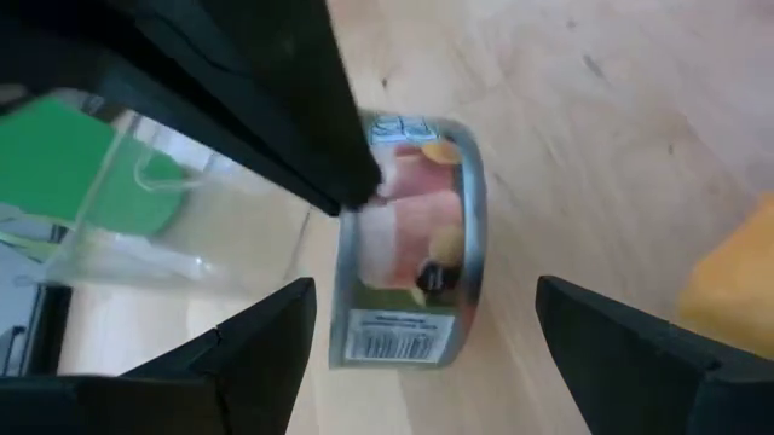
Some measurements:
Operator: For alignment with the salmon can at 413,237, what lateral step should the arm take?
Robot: For the salmon can at 413,237: 0.5cm to the left.
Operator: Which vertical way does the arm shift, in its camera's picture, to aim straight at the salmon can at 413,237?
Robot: Nudge it up.
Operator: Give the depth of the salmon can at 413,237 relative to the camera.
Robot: Its depth is about 9.3cm.
